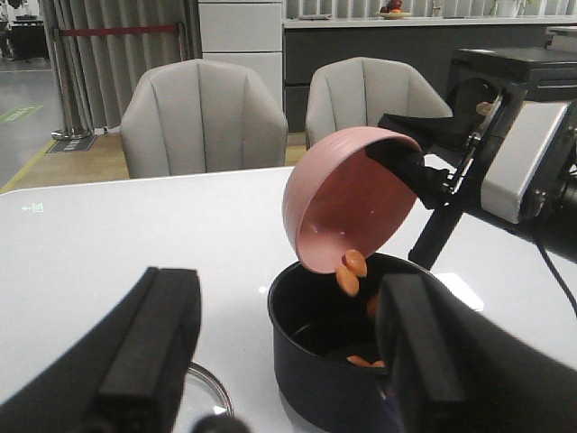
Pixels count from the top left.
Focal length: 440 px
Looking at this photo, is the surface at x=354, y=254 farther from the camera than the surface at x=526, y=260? no
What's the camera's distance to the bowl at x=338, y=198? roughly 0.402 m
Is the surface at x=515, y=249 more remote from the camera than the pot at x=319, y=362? yes
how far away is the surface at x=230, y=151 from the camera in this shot roughly 1.388 m
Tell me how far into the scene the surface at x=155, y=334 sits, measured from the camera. roughly 0.084 m
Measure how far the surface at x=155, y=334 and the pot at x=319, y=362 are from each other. roughly 0.275 m
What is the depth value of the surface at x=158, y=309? roughly 0.090 m
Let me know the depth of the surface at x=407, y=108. roughly 1.428 m
